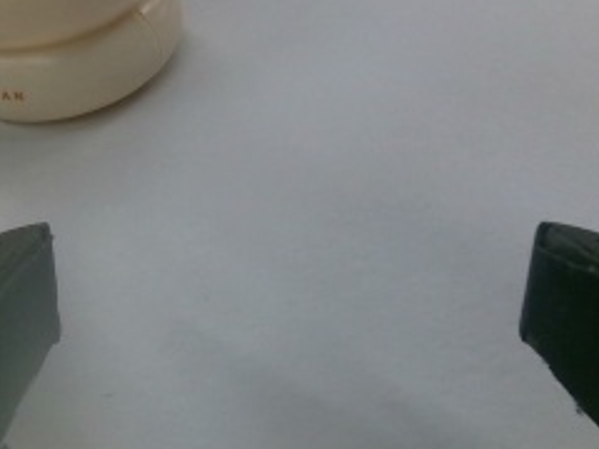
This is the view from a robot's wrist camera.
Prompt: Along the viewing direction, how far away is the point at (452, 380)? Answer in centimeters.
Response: 13.7 centimeters

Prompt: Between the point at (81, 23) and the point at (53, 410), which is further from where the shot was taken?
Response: the point at (81, 23)

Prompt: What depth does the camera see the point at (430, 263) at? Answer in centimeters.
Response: 15.9 centimeters

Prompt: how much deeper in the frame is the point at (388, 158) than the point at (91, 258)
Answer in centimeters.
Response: 2.6 centimeters

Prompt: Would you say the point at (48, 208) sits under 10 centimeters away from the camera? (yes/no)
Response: no

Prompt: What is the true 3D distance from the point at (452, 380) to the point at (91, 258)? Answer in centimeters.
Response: 10.6 centimeters

